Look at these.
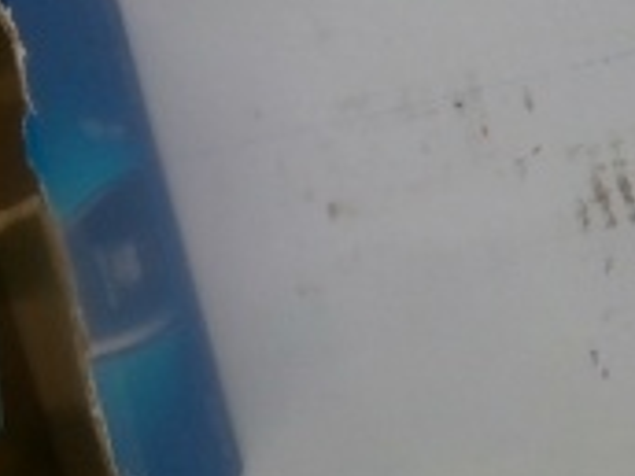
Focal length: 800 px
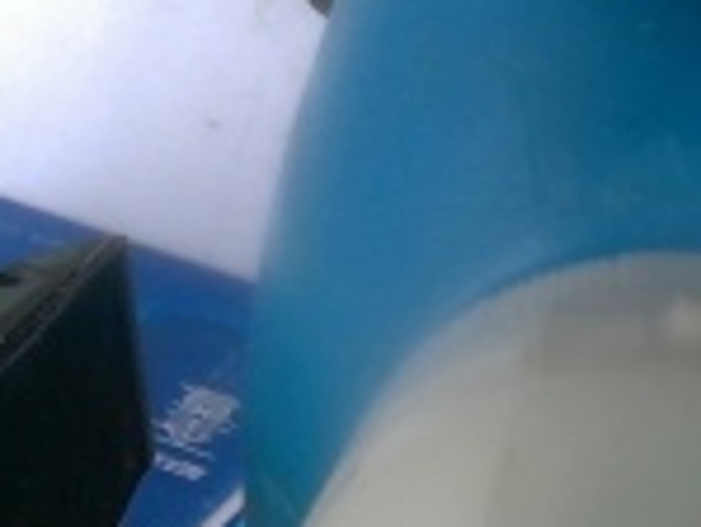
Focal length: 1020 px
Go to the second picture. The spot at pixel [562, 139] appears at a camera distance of 62 mm.
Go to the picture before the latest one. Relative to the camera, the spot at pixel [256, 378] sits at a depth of 400 mm.
